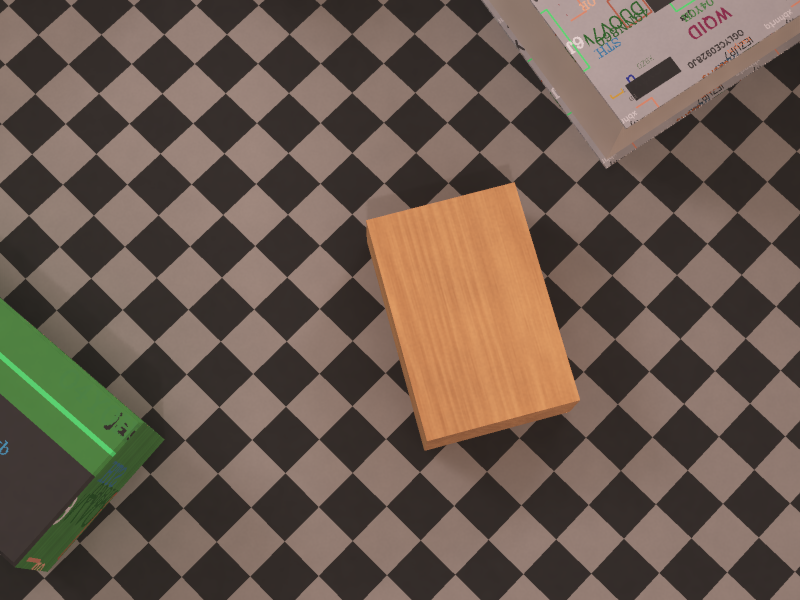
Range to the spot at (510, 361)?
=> approximately 14.3 inches
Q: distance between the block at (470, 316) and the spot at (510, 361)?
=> approximately 0.6 inches
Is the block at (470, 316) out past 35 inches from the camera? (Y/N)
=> N
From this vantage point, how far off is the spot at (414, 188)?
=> approximately 15.5 inches
